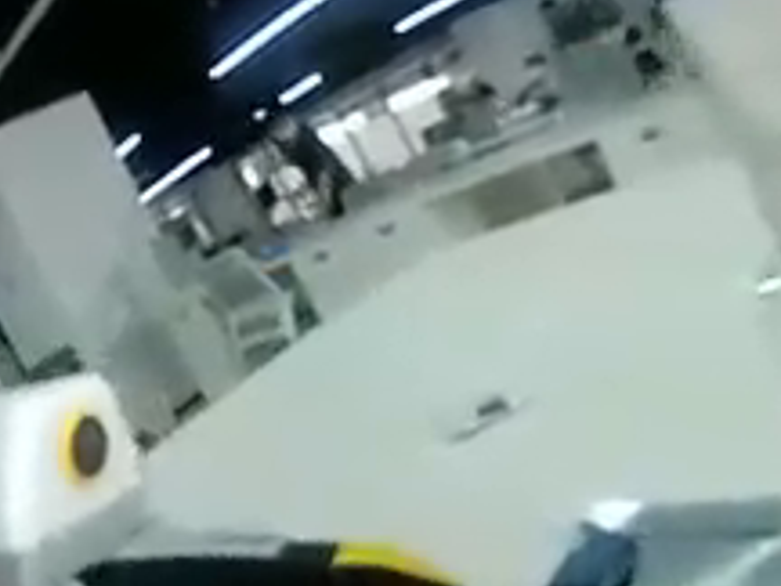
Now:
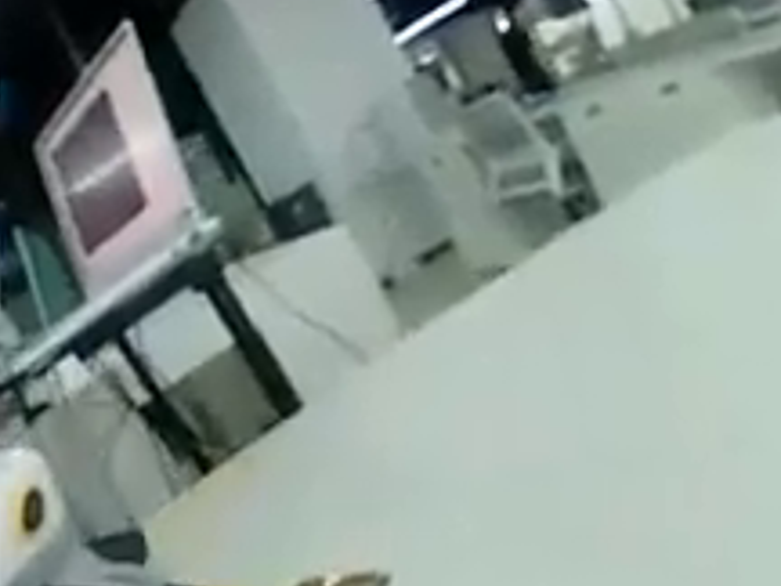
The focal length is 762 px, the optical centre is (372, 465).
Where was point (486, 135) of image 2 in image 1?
[225, 288]
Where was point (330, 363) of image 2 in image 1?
hidden
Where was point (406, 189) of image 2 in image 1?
[155, 347]
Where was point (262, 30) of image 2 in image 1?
[19, 195]
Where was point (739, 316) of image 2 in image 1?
[345, 402]
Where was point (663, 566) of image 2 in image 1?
[264, 532]
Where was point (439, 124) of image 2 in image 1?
[180, 281]
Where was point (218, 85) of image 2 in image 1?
out of view
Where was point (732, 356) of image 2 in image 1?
[331, 426]
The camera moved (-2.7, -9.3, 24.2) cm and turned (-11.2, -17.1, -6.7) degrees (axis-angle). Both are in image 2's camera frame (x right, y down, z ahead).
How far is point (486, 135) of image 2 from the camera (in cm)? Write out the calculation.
Match in image 1: (225, 288)
Lens distortion: too large to triangulate
Estimated depth ~ 333.2 cm
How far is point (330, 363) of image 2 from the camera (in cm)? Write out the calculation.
Match in image 1: hidden, so can't triangulate
Estimated depth ~ 218.7 cm
